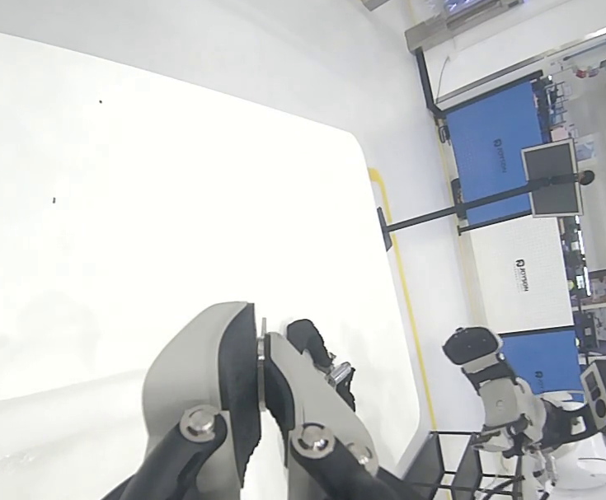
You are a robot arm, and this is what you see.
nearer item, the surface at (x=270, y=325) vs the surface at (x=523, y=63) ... The surface at (x=270, y=325)
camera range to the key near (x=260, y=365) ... 11.7 centimeters
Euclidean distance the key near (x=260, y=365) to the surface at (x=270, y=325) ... 34.0 centimeters
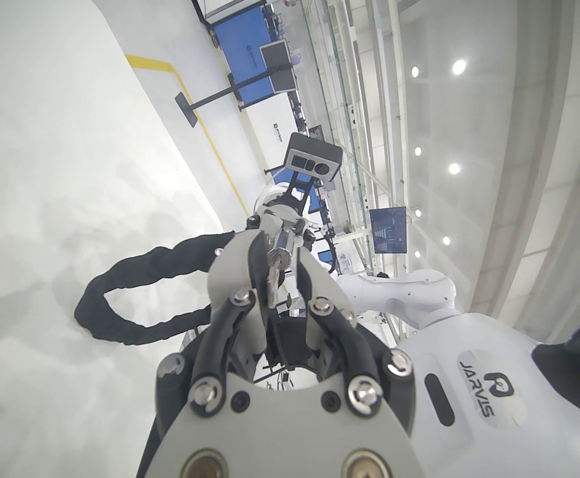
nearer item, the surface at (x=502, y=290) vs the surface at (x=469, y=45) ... The surface at (x=469, y=45)
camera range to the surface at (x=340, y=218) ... 537.2 centimeters
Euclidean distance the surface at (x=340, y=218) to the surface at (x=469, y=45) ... 364.7 centimeters
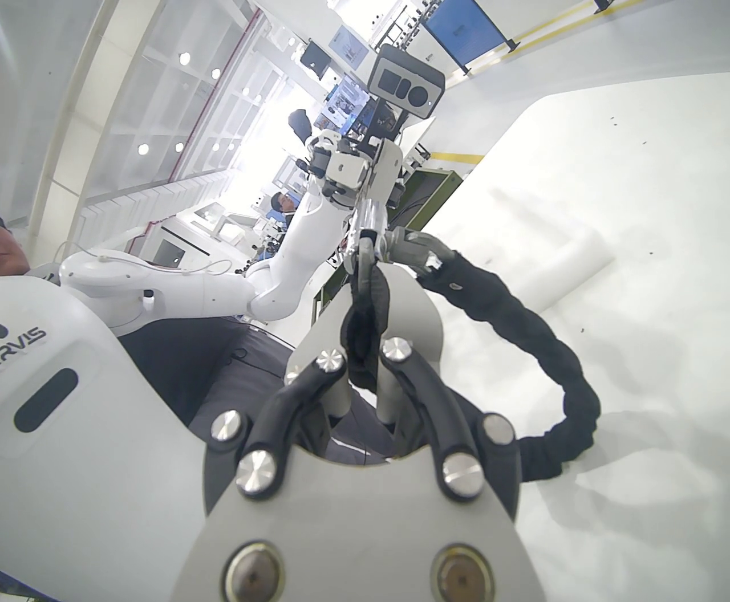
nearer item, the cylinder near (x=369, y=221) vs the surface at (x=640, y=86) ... The cylinder near (x=369, y=221)
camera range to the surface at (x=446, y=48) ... 392.0 centimeters
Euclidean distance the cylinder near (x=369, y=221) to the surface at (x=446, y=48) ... 537.5 centimeters
